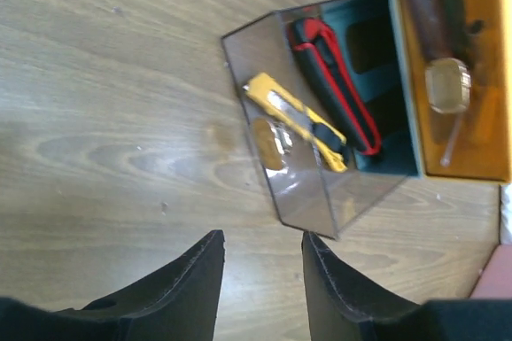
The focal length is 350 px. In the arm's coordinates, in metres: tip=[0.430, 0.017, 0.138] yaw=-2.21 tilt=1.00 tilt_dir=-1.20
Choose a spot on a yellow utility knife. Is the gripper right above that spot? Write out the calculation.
Yellow utility knife: at (263, 90)
Going straight down, the gripper lands at: (159, 212)
Error right in the picture: about 0.081 m
Error up in the picture: about 0.092 m
Picture right, in the arm's axes = (cos(yaw), sin(yaw)) = (cos(-2.21), sin(-2.21)) = (-0.597, -0.803)
Picture up, in the arm's axes = (-sin(yaw), cos(yaw)) = (0.803, -0.597)
Move = error right * picture right + error up * picture up = 0.081 * (-0.597, -0.803) + 0.092 * (0.803, -0.597) = (0.026, -0.120) m
New position = tip + move = (0.430, 0.017) + (0.026, -0.120) = (0.456, -0.103) m
Distance to move = sqrt(0.026^2 + (-0.120)^2) = 0.123 m
Lined up (within 0.02 m)? 0.123 >= 0.02, so no
